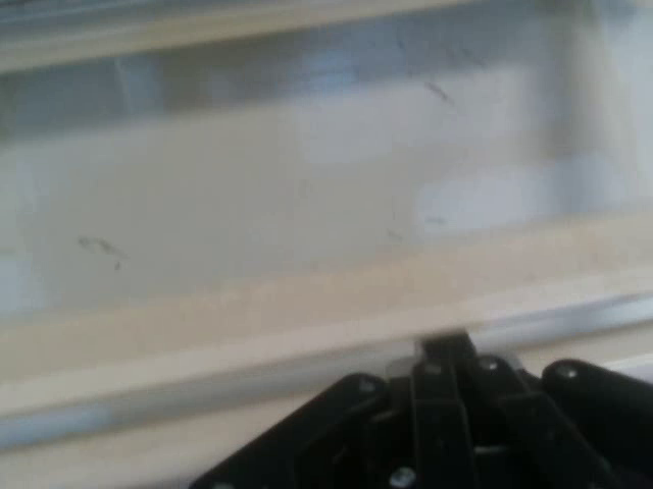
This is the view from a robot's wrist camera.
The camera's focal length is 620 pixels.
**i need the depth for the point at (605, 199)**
Estimated at 20.5 cm.

